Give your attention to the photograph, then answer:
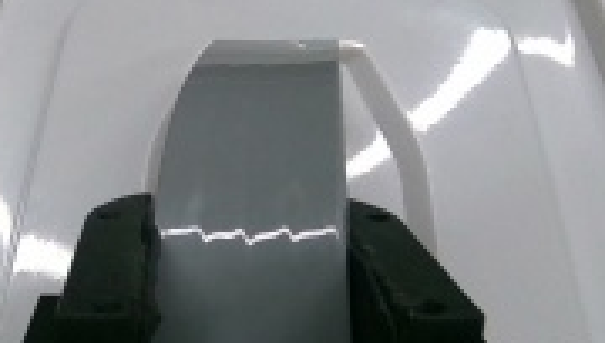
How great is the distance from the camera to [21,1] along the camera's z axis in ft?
0.572

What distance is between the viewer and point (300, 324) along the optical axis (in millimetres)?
86

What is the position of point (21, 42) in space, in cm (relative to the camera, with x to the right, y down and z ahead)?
(-6.7, -3.1, 16.7)

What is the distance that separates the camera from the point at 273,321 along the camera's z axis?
8.6cm

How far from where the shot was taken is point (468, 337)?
0.256ft

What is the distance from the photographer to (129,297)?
2.93 inches

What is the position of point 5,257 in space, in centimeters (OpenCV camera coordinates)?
(-5.5, 1.6, 12.7)

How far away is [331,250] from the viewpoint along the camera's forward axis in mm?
91

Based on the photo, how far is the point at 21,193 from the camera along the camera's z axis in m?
0.140

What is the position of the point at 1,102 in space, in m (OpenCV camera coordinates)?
(-0.068, -0.016, 0.157)

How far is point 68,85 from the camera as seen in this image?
0.162 metres

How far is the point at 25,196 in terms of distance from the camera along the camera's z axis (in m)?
0.140
